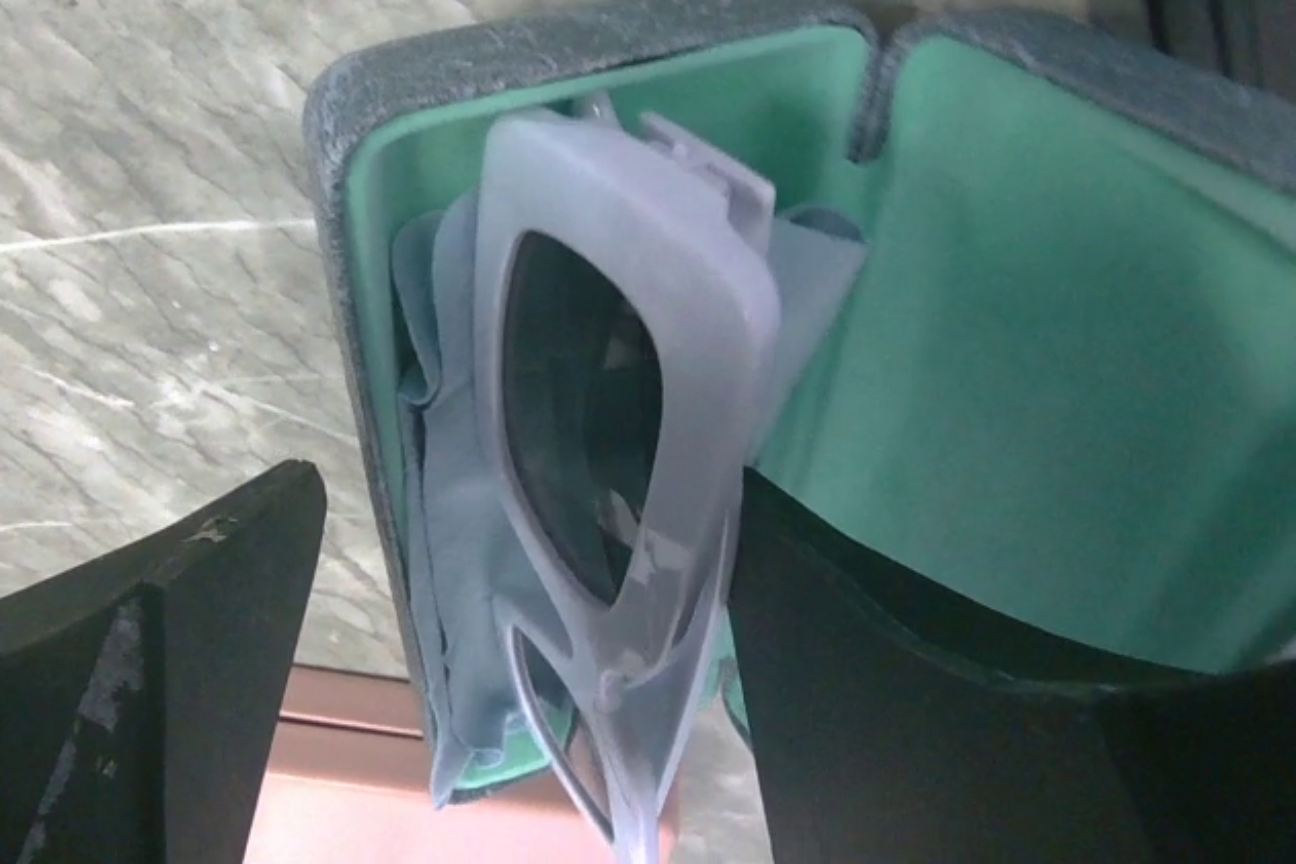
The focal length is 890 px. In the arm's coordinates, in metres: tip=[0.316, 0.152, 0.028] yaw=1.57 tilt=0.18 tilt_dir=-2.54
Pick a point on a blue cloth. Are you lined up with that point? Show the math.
Blue cloth: at (450, 477)
Spot straight below the gripper: (511, 481)
Gap right in the picture: about -0.006 m
Gap up in the picture: about 0.018 m
Picture right, in the arm's axes = (cos(yaw), sin(yaw)) = (cos(1.57), sin(1.57)) = (0.001, 1.000)
Picture up, in the arm's axes = (-sin(yaw), cos(yaw)) = (-1.000, 0.001)
Move = gap right * picture right + gap up * picture up = -0.006 * (0.001, 1.000) + 0.018 * (-1.000, 0.001) = (-0.018, -0.006) m
New position = tip + move = (0.316, 0.152) + (-0.018, -0.006) = (0.298, 0.146) m
Length of the move = sqrt((-0.018)^2 + (-0.006)^2) = 0.019 m
Lined up (within 0.02 m)? 0.019 < 0.02, so yes
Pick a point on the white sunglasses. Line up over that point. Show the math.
White sunglasses: at (625, 436)
Spot straight below the gripper: (511, 481)
Gap right in the picture: about 0.018 m
Gap up in the picture: about 0.033 m
Picture right, in the arm's axes = (cos(yaw), sin(yaw)) = (cos(1.57), sin(1.57)) = (0.001, 1.000)
Picture up, in the arm's axes = (-sin(yaw), cos(yaw)) = (-1.000, 0.001)
Move = gap right * picture right + gap up * picture up = 0.018 * (0.001, 1.000) + 0.033 * (-1.000, 0.001) = (-0.033, 0.018) m
New position = tip + move = (0.316, 0.152) + (-0.033, 0.018) = (0.283, 0.170) m
Length of the move = sqrt((-0.033)^2 + 0.018^2) = 0.038 m
Lined up before moving (within 0.02 m)? 0.038 >= 0.02, so no
